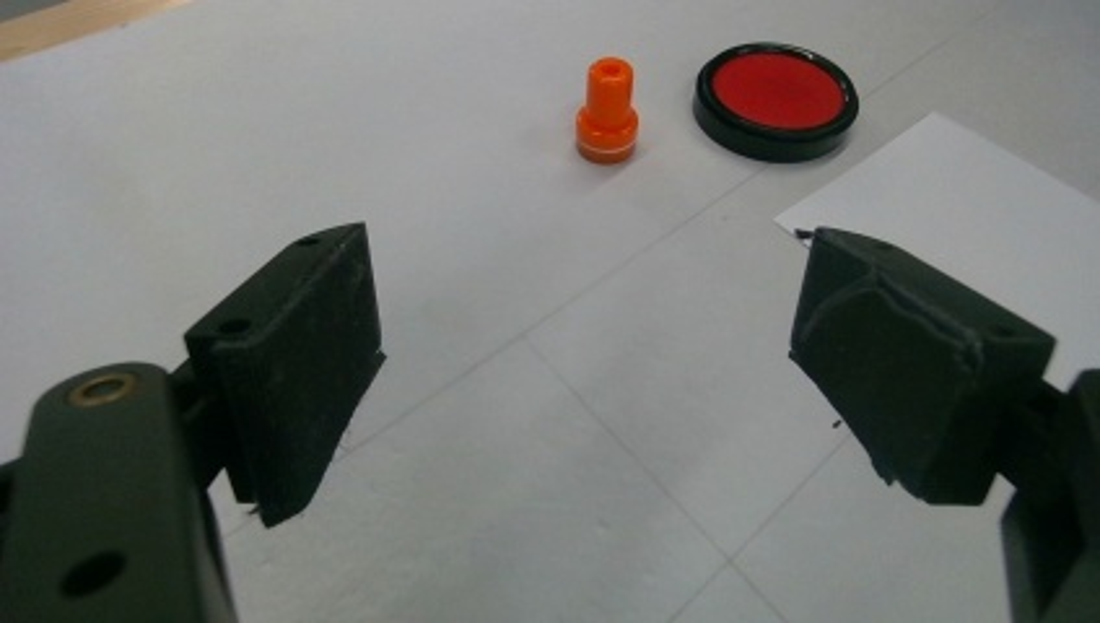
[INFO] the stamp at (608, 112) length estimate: 3.9 centimetres
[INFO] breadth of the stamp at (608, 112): 2.2 centimetres
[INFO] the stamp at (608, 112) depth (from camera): 22.1 centimetres
